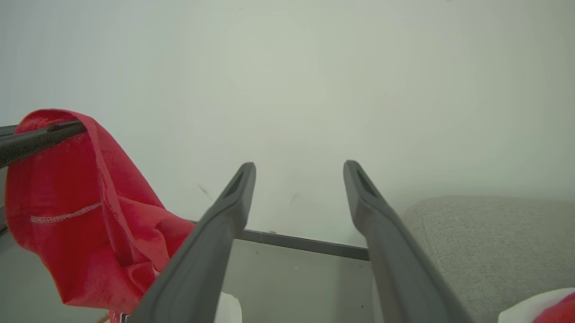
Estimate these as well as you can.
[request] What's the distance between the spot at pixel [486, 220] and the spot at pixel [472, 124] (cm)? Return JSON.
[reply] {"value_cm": 17.3}
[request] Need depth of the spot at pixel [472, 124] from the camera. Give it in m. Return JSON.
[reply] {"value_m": 0.360}
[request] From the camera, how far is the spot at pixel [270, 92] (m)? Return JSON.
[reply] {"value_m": 0.417}
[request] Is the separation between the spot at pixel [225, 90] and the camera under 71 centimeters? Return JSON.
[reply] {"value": true}
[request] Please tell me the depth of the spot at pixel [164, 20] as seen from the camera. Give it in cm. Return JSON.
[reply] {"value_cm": 39.1}
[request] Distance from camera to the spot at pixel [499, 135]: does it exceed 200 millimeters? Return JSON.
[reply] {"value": true}
